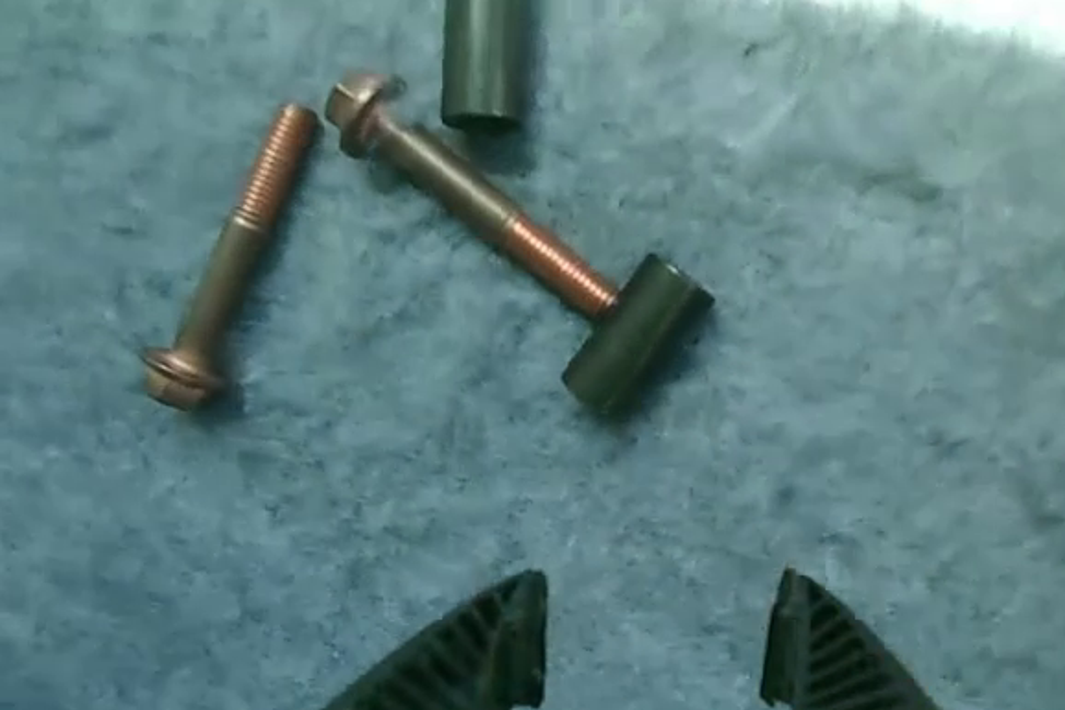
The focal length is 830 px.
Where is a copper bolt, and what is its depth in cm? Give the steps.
Pixel: (428, 161)
Endpoints: (337, 84), (576, 311)
Span in pixels = √((576 − 337)² + (311 − 84)²) = 330 px
True span ≈ 6.9 cm
Distance = focal length × true span ÷ span in pixels = 830 × 6.9 ÷ 330 = 17.4 cm
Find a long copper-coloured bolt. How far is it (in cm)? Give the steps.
Pixel: (187, 377)
Endpoints: (165, 402), (318, 130)
Span in pixels = √((318 − 165)² + (402 − 130)²) = 312 px
True span ≈ 7.2 cm
Distance = focal length × true span ÷ span in pixels = 830 × 7.2 ÷ 312 = 19.2 cm
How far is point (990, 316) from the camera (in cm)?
17.6
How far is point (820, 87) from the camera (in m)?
0.18
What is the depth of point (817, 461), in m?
0.19
